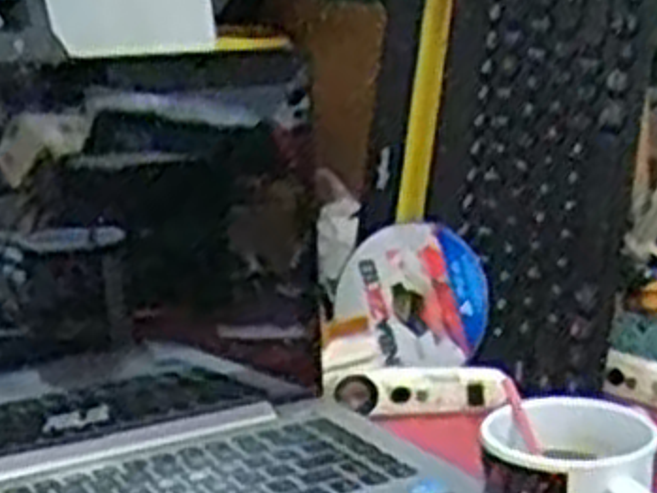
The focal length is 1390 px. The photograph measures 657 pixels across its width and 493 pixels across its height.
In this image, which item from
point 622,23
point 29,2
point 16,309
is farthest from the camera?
point 16,309

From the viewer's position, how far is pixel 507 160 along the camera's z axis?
930 mm

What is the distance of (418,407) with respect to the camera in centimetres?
90.7

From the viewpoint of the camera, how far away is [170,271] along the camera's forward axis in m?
1.139

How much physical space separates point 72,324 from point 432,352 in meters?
0.290

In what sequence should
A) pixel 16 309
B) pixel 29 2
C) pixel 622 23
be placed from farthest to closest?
pixel 16 309 → pixel 622 23 → pixel 29 2

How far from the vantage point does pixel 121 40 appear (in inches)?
37.55

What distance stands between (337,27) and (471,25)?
108 mm

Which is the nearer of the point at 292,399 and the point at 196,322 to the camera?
the point at 292,399

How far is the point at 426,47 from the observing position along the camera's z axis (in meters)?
0.974

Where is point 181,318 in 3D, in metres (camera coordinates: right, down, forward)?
(-0.118, 0.059, 1.130)

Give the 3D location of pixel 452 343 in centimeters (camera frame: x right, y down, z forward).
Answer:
(8.4, 6.6, 94.0)

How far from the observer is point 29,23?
831 mm

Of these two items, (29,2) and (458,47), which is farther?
(458,47)

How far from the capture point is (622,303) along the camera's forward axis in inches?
36.96

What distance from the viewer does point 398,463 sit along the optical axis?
2.610ft

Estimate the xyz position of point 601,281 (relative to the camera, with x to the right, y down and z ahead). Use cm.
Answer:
(18.1, 2.3, 91.2)

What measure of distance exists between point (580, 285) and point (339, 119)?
0.226 metres

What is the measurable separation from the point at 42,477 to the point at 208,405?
0.456 feet

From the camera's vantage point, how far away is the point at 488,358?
92.4 cm

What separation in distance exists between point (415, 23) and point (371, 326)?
0.698 feet

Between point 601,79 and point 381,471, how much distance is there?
1.012 feet

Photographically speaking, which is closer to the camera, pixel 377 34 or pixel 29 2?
pixel 29 2
